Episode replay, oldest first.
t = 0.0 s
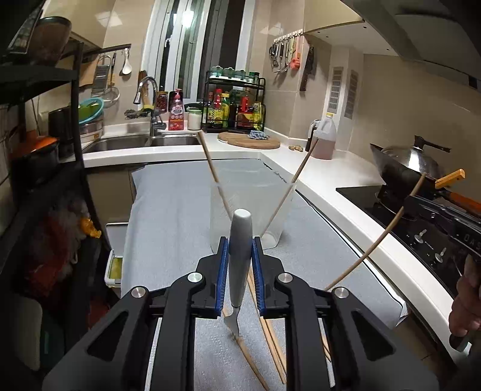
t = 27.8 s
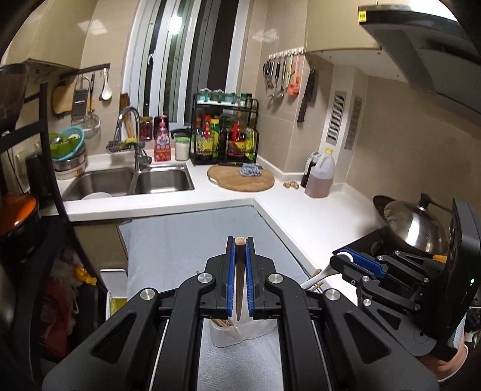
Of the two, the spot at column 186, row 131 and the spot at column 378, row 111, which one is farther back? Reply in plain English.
The spot at column 186, row 131 is further away.
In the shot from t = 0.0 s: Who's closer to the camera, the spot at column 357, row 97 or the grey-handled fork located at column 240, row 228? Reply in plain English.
Closer: the grey-handled fork located at column 240, row 228
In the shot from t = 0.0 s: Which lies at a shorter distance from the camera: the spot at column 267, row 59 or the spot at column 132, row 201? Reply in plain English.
The spot at column 132, row 201 is closer to the camera.
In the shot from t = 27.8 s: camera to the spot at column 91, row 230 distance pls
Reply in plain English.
561mm.
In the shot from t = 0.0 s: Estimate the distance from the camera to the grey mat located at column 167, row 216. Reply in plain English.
The grey mat located at column 167, row 216 sits about 420mm away.
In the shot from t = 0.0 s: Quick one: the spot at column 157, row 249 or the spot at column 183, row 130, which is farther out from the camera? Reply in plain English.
Looks like the spot at column 183, row 130.
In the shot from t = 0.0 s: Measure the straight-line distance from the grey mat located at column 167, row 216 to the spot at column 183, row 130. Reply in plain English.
I get 891mm.
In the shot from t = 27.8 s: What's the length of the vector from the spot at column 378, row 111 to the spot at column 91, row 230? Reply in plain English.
About 1442mm apart.
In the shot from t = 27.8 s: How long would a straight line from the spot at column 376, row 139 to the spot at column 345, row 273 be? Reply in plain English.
I'd say 914mm.
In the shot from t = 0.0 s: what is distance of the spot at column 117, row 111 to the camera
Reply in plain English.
It's roughly 949mm from the lens.
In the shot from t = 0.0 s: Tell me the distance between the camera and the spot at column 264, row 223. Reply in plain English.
338mm or so.
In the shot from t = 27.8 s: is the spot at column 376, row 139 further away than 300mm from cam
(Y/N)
Y
